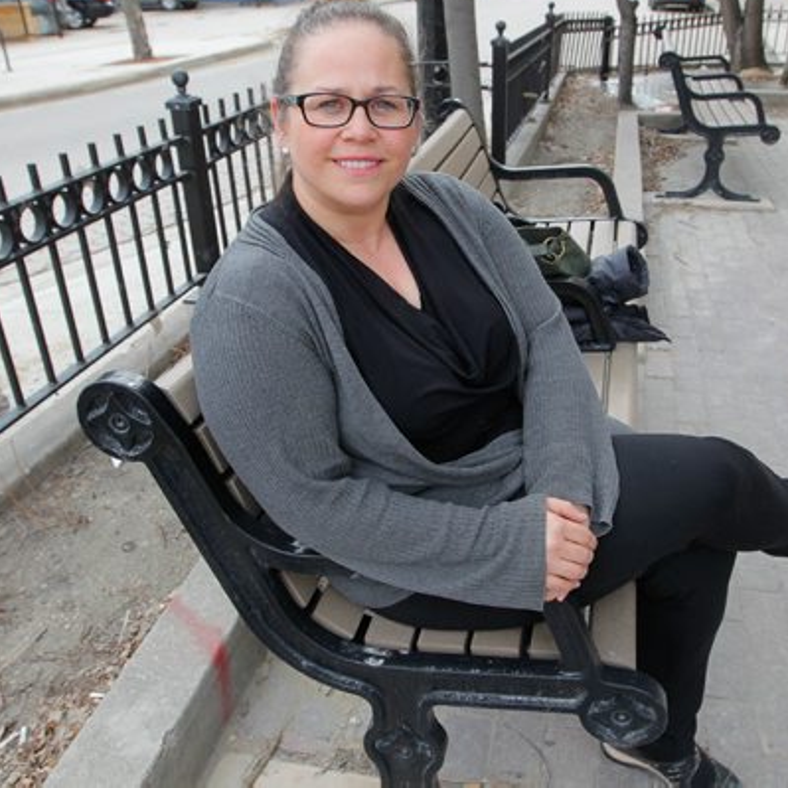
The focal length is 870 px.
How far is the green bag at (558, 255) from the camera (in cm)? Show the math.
Edge pixels: (517, 228), (587, 275)
Physical size ~ 28.6 cm
Size in the image = sqrt((587 - 517)**2 + (275 - 228)**2) = 84 px
Depth = focal length * physical size / size in the image = 870 * 28.6 / 84 = 296.2 cm
